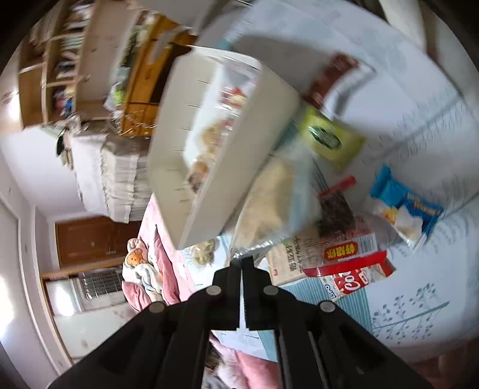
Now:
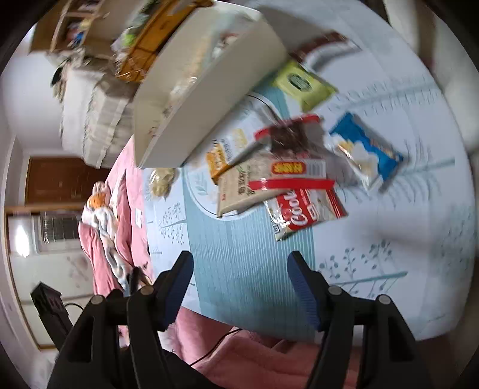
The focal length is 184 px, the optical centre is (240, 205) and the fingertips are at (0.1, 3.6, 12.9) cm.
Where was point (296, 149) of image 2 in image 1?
[344, 228]
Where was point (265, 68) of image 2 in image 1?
[280, 123]
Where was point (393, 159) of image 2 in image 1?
[435, 215]
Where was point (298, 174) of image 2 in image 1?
[351, 255]
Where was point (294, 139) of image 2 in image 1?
[340, 218]
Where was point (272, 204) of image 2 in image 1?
[326, 278]
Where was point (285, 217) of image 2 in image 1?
[339, 286]
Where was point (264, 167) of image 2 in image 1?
[315, 251]
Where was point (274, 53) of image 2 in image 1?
[287, 103]
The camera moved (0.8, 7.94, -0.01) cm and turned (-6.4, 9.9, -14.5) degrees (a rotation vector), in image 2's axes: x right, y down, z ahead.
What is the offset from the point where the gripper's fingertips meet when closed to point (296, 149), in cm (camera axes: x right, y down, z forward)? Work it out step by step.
Match in image 1: (344, 228)
Lens distortion: too large to triangulate
Estimated depth ≈ 17.2 cm
Right of the camera ≈ 5.6 cm
Down from the camera ≈ -5.7 cm
From the fingertips = (right, down, depth) − fingertips = (5.6, -5.7, 17.2) − (0.1, 3.6, 12.9) = (5.5, -9.3, 4.3) cm
Between the fingers? no
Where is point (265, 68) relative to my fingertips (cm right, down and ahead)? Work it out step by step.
Match in image 1: (280, 123)
Lens distortion: too large to triangulate
Estimated depth ≈ 19.5 cm
Right of the camera ≈ 3.3 cm
Down from the camera ≈ -18.4 cm
From the fingertips = (right, down, depth) − fingertips = (3.3, -18.4, 19.5) − (0.1, 3.6, 12.9) = (3.2, -22.0, 6.6) cm
Between the fingers? no
